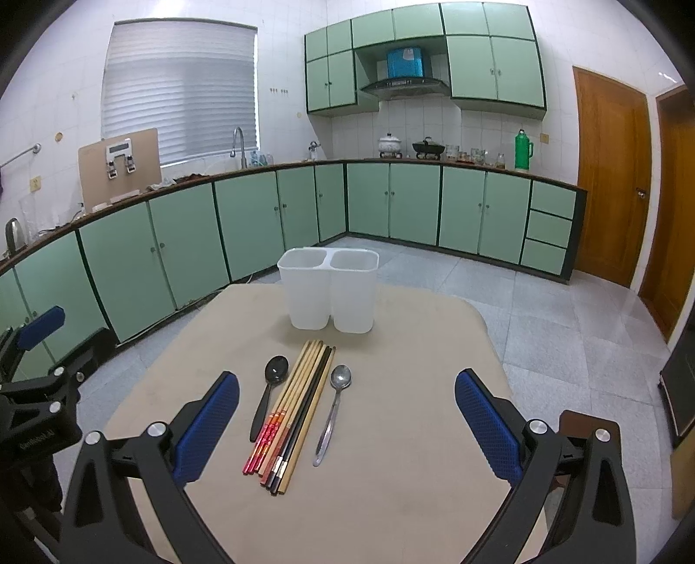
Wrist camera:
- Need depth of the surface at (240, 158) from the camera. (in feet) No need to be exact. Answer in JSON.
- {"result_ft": 6}
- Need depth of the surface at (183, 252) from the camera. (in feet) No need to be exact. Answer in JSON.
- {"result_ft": 4}
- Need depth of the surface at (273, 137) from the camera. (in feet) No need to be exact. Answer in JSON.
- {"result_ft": 7}
